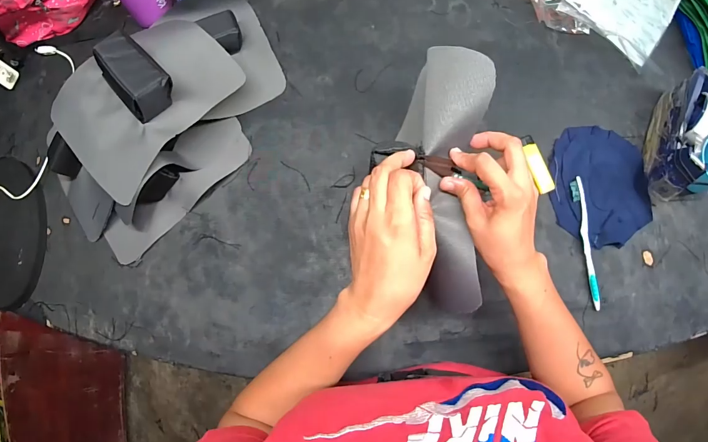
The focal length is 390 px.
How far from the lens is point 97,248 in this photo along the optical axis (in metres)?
0.498

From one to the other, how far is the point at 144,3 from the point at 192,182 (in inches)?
13.21

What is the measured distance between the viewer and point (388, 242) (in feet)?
0.967

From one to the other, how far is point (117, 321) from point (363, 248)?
0.410m

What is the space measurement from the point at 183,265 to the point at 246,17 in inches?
15.25

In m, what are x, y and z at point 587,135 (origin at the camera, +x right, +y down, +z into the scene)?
(0.335, -0.113, 0.471)

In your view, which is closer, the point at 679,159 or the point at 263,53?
the point at 679,159

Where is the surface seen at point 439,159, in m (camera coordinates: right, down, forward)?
(0.079, -0.056, 0.345)

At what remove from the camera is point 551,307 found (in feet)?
1.076

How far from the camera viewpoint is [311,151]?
50.3 centimetres

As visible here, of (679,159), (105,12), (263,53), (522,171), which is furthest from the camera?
(105,12)

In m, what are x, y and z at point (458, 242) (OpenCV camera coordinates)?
(0.096, 0.021, 0.347)

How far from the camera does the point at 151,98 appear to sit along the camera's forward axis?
15.68 inches

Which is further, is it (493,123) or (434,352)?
(493,123)

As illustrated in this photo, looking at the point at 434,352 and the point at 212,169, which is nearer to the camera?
the point at 434,352

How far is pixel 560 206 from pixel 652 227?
0.170m

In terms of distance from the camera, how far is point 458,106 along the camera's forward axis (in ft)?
1.059

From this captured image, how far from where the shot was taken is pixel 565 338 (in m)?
0.324

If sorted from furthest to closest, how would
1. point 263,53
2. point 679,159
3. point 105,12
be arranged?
point 105,12 → point 263,53 → point 679,159

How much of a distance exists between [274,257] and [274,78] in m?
0.253

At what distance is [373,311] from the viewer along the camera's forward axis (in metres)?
0.311

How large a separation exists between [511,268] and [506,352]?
0.578 ft

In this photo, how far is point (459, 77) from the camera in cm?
31.6
